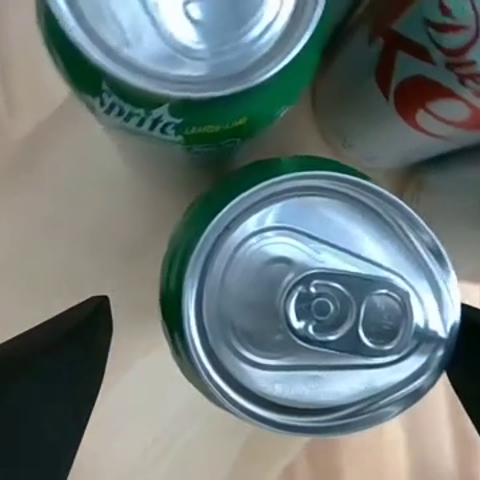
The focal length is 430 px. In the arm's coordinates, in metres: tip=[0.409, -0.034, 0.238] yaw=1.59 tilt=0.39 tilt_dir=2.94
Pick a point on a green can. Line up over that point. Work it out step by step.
Green can: at (311, 314)
Going straight down, the gripper lands at: (283, 313)
Error right in the picture ≈ 0.002 m
Error up in the picture ≈ 0.004 m
Picture right, in the arm's axes = (cos(yaw), sin(yaw)) = (cos(1.59), sin(1.59)) = (-0.019, 1.000)
Picture up, in the arm's axes = (-sin(yaw), cos(yaw)) = (-1.000, -0.019)
Move = error right * picture right + error up * picture up = 0.002 * (-0.019, 1.000) + 0.004 * (-1.000, -0.019) = (-0.004, 0.002) m
Target = tip + move = (0.409, -0.034) + (-0.004, 0.002) = (0.405, -0.032) m
Length of the move = sqrt((-0.004)^2 + 0.002^2) = 0.004 m
Lined up before moving (within 0.02 m)? 0.004 < 0.02, so yes
